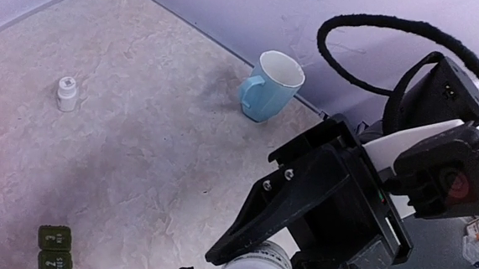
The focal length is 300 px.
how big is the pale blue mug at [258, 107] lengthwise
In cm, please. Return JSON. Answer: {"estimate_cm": 12.8}
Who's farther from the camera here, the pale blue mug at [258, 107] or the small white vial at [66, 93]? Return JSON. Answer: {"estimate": "pale blue mug"}
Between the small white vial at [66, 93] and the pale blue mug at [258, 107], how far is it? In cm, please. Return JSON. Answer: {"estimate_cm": 30.8}
